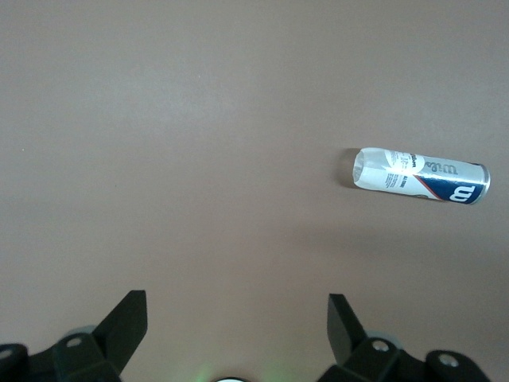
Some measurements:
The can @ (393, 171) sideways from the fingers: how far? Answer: right 0.242 meters
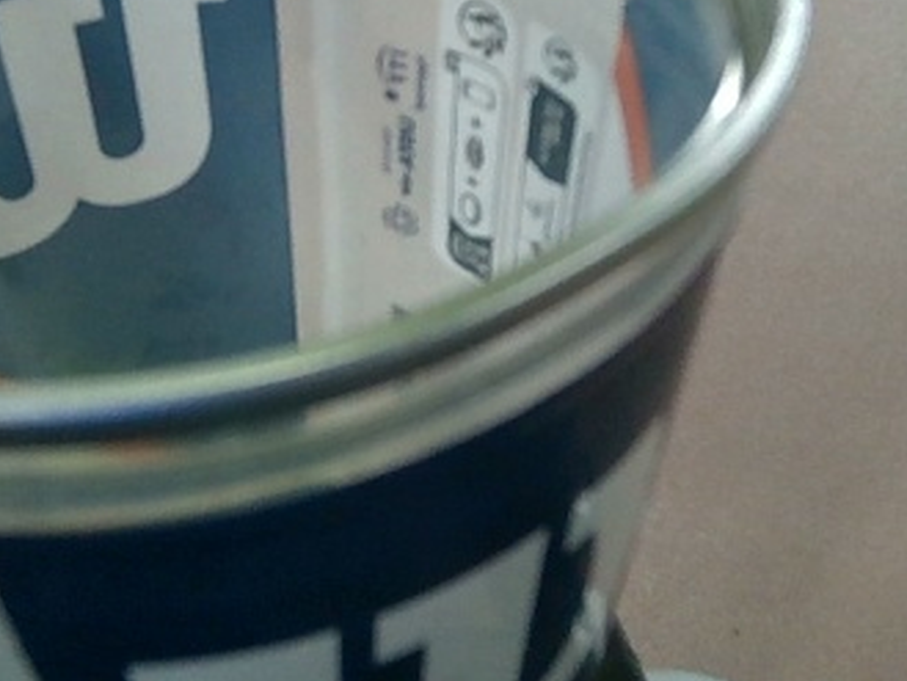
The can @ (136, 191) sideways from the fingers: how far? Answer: left 0.020 meters
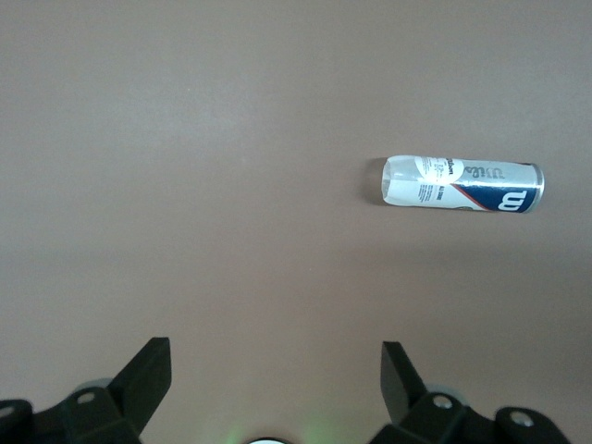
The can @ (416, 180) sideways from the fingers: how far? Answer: right 0.176 meters
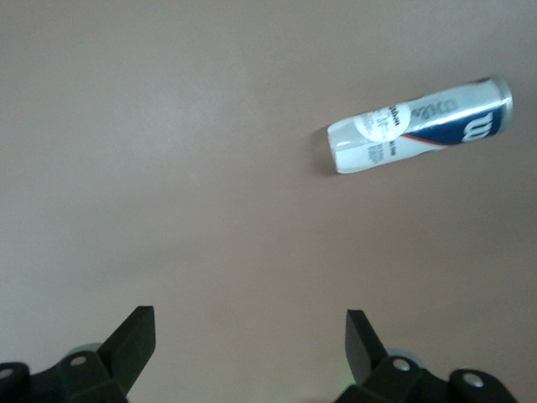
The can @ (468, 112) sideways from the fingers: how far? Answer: right 0.252 meters
